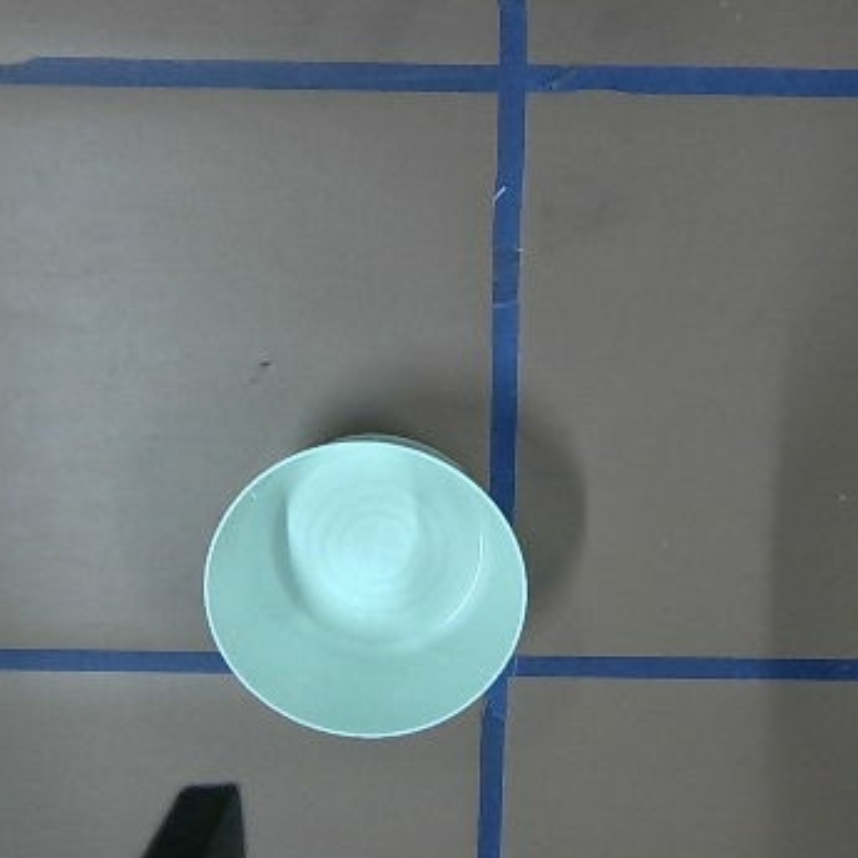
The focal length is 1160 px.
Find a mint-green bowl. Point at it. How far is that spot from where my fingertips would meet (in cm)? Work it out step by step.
Where the fingertips would meet: pixel (587, 804), depth ~ 16.0 cm
Mint-green bowl: pixel (361, 568), depth ~ 46.6 cm
Ahead = object depth - fingertip depth = 46.6 - 16.0 = 30.6 cm
Right of the fingertips ~ -6.9 cm
Down from the fingertips ~ 1.5 cm
Straight-line distance = sqrt(ahead**2 + right**2 + down**2) = sqrt(30.6**2 + (-6.9)**2 + 1.5**2) = 31.4 cm
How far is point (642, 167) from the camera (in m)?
0.43
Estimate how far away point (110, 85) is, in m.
0.42
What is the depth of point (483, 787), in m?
0.49
